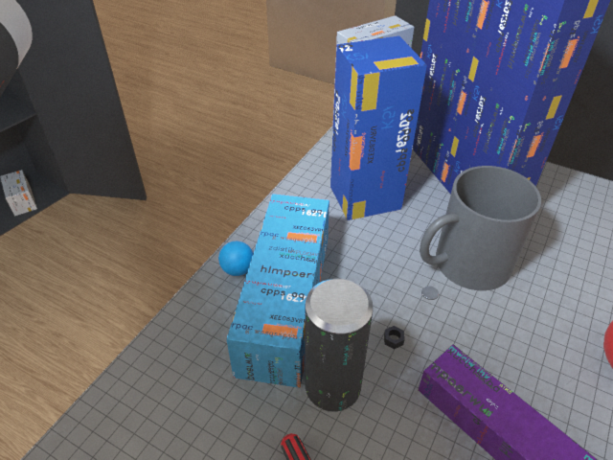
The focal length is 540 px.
Which is the far one, the can @ (336, 342) or the mug @ (478, 238)?
=> The farther one is the mug.
Is the point at (334, 2) set back farther from the camera than the box @ (279, 292)? Return a boolean.
=> True
What's the difference between how far the point at (90, 64) is and how far the nut @ (391, 341) is from the camera (meters)?
=> 0.933 m.
Please report the distance between the lens and the point at (426, 252). Give it in meters.
=> 0.568 m, roughly.
How far is the nut @ (391, 341) located from the point at (334, 2) (meters)?
=> Roughly 1.865 m in a straight line.
Distance of the point at (216, 325) from camera < 0.98 m? Return a boolean.
=> True
how far away is the point at (216, 325) from the can @ (336, 342)
Give it in meters.
=> Just about 0.192 m.
